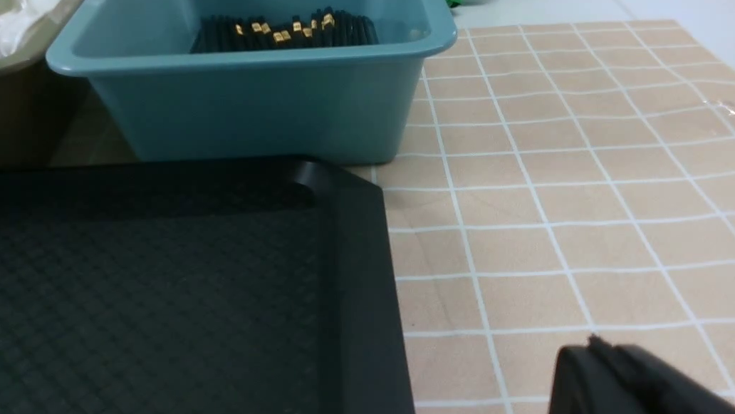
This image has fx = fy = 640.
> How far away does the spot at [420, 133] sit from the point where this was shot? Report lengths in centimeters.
47.4 centimeters
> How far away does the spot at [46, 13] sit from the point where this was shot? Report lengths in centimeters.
44.7 centimeters
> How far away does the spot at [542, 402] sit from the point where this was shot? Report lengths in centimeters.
28.5 centimeters
